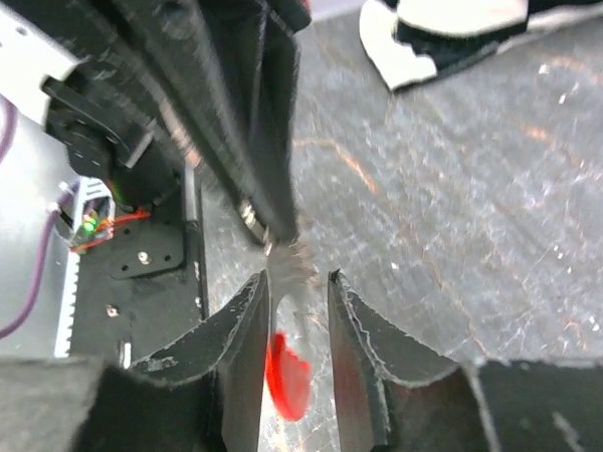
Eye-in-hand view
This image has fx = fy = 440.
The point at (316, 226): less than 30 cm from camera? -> no
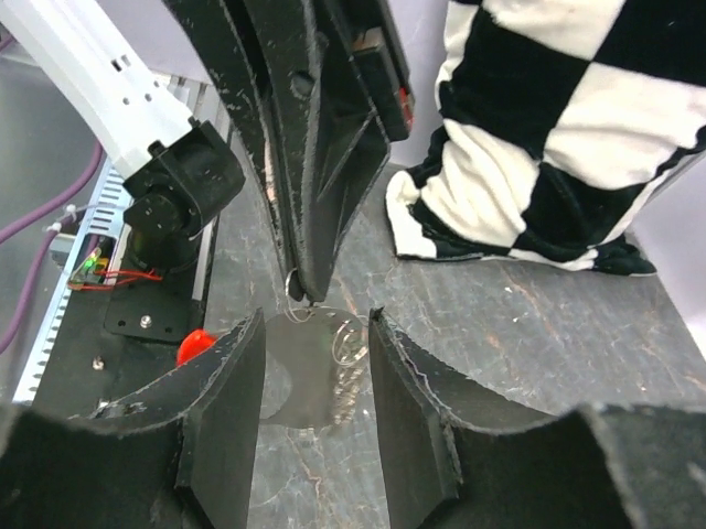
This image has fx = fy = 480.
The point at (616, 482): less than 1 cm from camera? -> no
